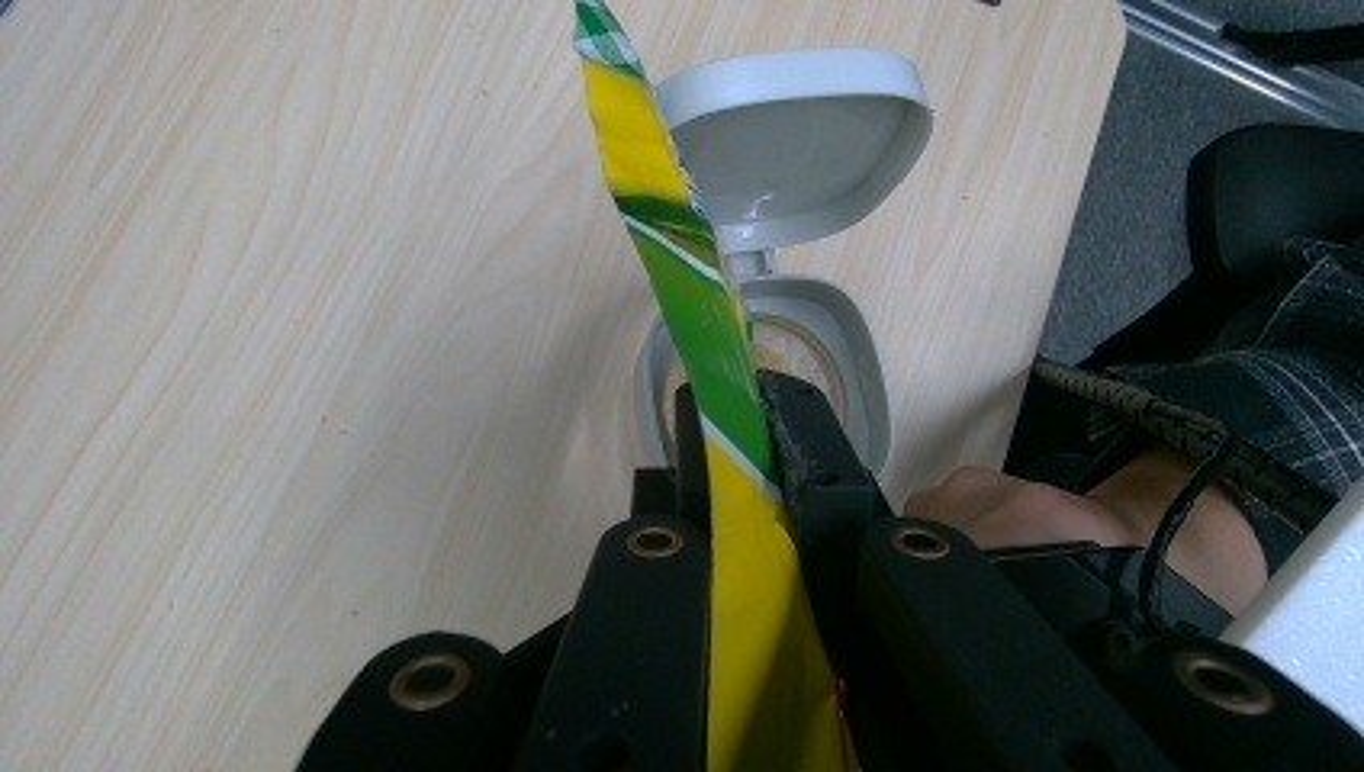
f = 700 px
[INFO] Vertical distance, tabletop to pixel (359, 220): 0 cm.
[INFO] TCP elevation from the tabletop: 20 cm.
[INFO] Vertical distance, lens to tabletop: 31 cm.
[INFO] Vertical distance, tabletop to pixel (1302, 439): 10 cm.
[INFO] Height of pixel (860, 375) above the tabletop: 9 cm.
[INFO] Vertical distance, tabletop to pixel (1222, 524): 11 cm.
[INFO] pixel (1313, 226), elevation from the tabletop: 4 cm.
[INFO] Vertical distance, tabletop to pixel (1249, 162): 4 cm.
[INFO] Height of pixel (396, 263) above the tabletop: 0 cm.
